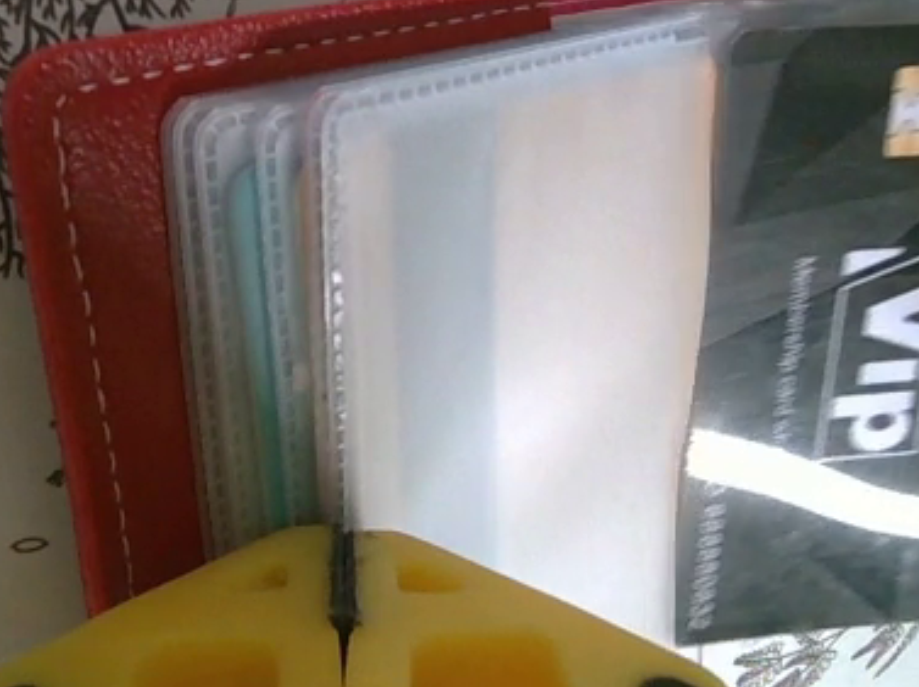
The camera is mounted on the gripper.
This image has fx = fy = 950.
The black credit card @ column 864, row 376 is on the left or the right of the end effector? right
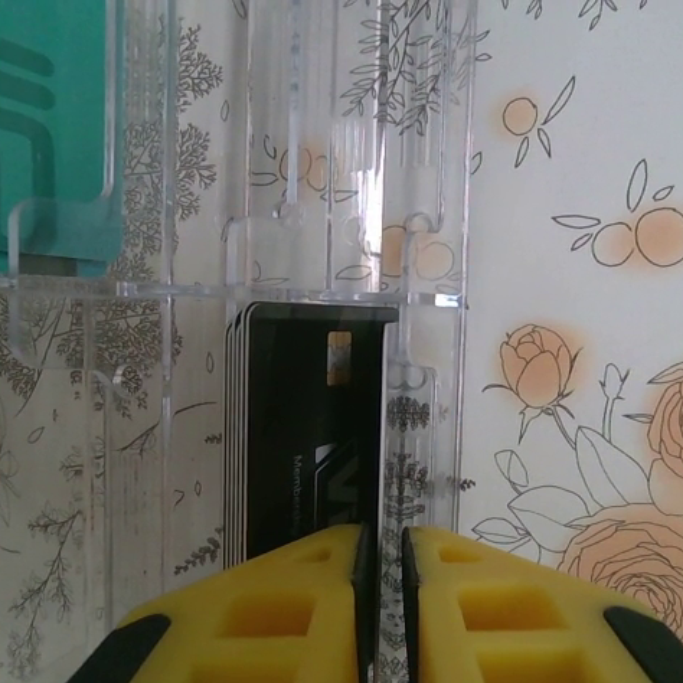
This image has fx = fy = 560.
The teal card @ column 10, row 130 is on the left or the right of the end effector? left
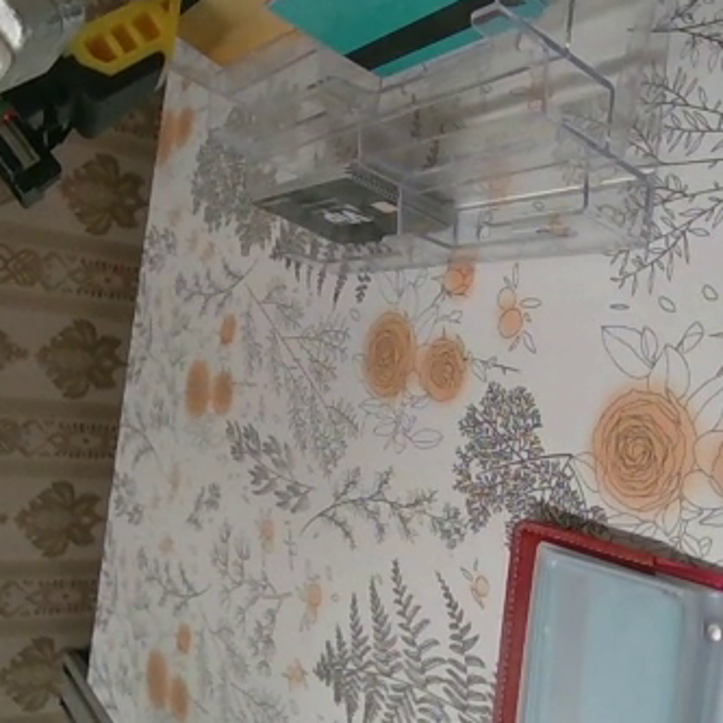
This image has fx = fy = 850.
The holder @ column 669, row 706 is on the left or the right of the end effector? right
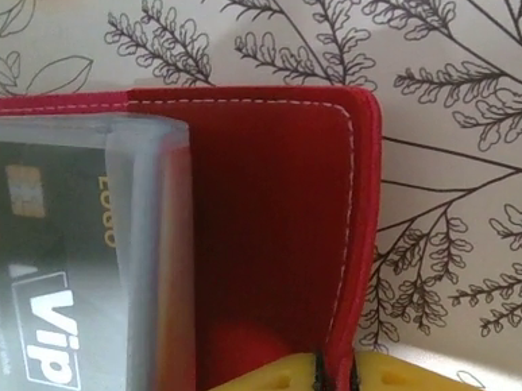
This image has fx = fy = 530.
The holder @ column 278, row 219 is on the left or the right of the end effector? left
